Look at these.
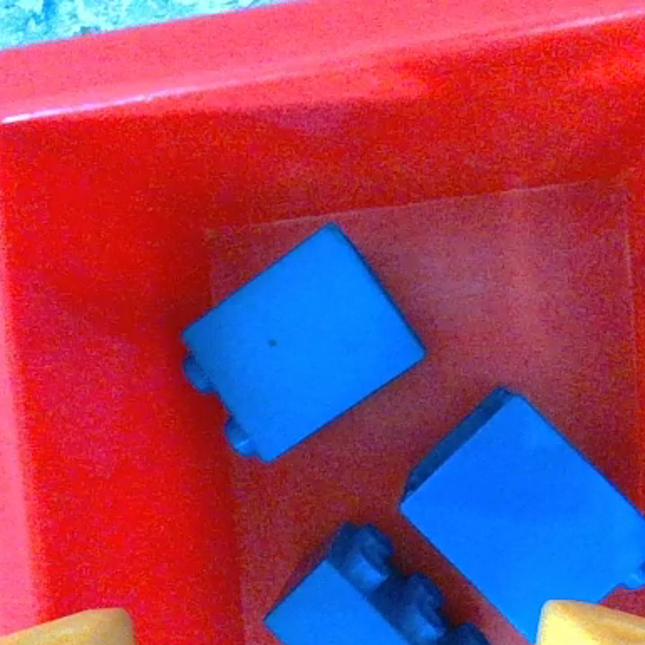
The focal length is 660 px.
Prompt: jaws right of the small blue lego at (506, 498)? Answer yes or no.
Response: no

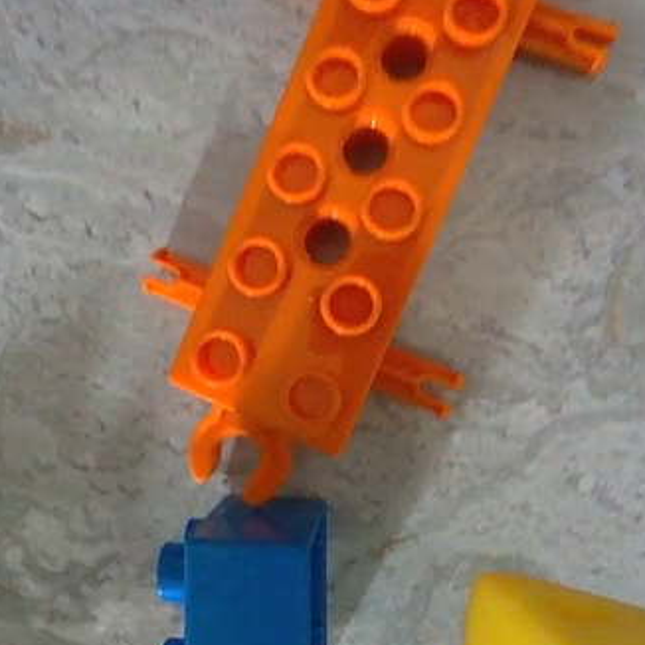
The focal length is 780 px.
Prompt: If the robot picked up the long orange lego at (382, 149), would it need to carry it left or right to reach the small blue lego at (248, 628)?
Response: left

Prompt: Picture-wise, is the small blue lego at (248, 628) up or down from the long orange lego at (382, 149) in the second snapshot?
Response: down

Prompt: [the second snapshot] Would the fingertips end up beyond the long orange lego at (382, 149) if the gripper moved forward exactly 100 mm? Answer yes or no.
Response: yes

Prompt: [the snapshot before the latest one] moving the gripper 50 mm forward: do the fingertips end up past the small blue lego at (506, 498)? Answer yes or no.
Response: yes

